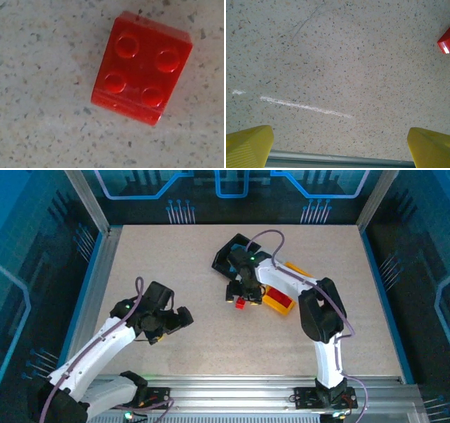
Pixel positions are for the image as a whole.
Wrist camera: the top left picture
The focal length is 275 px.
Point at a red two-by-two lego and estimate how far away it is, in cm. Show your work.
Position in the image: (142, 69)
Edges: (103, 55), (177, 82)
Apparent size = sqrt((177 - 103)^2 + (82 - 55)^2) = 79 px
Actual size ≈ 3.1 cm
Depth = focal length * actual size / apparent size = 275 * 3.1 / 79 = 10.8 cm
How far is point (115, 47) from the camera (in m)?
0.105
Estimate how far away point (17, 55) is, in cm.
14.1
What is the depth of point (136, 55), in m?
0.106
